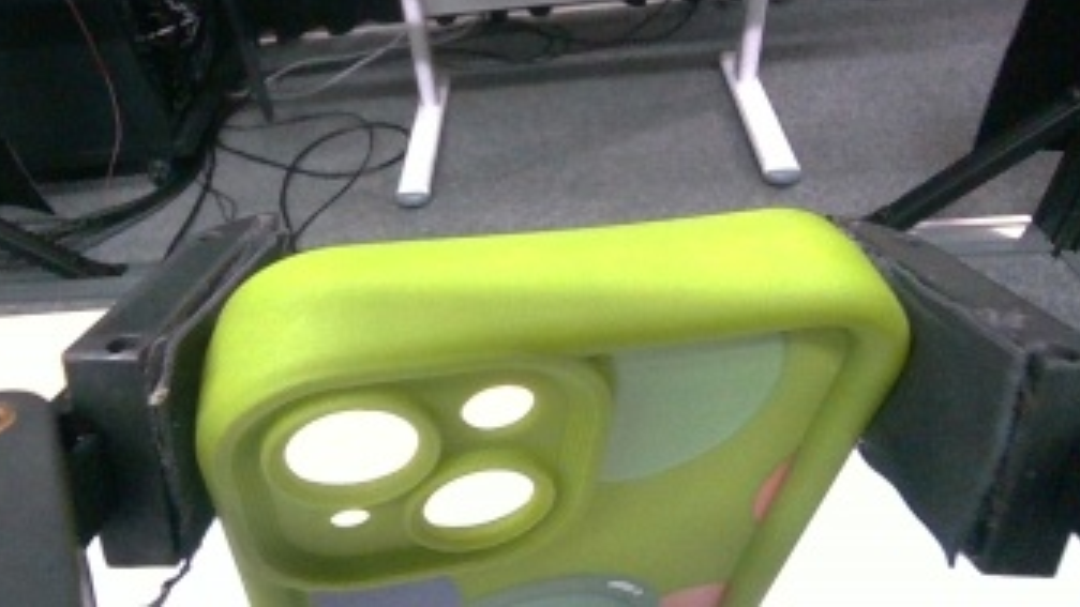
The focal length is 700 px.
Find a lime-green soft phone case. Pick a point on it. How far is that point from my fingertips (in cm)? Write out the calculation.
Where the fingertips would meet: pixel (529, 260), depth ≈ 11.2 cm
Lime-green soft phone case: pixel (535, 419), depth ≈ 7.4 cm
Ahead = object depth − fingertip depth = 7.4 − 11.2 = -3.8 cm
Right of the fingertips ≈ -0.2 cm
Down from the fingertips ≈ 1.5 cm
Total distance = √(ahead² + right² + down²) = √((-3.8)² + (-0.2)² + 1.5²) = 4.1 cm
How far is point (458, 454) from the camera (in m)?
0.077
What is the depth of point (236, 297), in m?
0.072
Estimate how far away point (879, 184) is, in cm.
138.6
